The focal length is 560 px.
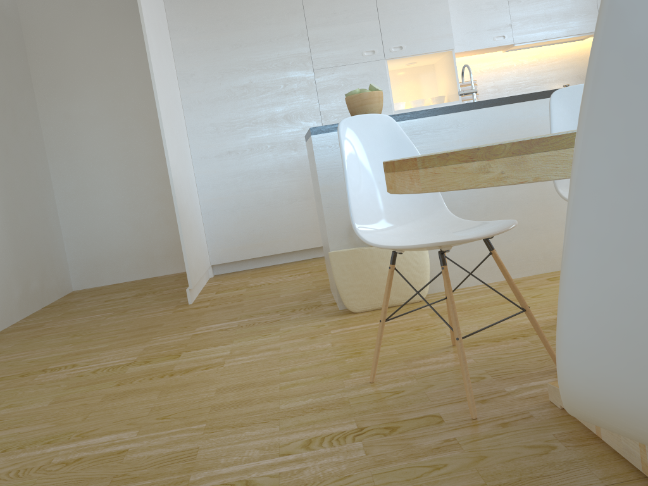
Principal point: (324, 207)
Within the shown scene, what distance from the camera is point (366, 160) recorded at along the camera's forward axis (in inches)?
76.5

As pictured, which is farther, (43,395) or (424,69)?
(424,69)

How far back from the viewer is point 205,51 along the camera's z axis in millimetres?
4525

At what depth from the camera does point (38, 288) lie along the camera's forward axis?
4462mm

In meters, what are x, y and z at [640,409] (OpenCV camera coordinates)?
(0.24, 0.15, 0.42)

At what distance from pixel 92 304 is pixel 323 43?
275 centimetres

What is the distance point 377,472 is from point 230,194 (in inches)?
137

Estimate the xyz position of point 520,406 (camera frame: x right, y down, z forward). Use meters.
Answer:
(0.54, 0.55, 1.54)

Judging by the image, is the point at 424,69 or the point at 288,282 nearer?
the point at 288,282

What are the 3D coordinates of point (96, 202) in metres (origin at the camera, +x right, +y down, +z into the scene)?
(-2.08, -0.04, 5.11)

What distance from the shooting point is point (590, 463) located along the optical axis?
1.23 metres

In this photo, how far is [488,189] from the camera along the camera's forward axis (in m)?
2.92

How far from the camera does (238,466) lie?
57.8 inches

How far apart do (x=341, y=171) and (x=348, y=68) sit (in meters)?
2.02

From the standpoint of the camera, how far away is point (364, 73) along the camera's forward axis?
182 inches

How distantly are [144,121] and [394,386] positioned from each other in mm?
4025

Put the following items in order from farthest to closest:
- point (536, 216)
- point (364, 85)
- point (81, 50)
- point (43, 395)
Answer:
point (81, 50) → point (364, 85) → point (536, 216) → point (43, 395)

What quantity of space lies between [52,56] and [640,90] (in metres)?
5.51

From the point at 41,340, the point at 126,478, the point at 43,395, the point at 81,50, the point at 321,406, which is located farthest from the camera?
the point at 81,50

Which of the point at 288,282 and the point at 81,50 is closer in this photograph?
the point at 288,282

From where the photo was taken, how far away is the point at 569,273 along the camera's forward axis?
1.34 ft

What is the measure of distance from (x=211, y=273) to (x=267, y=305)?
149 cm

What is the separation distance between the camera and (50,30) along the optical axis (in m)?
5.00
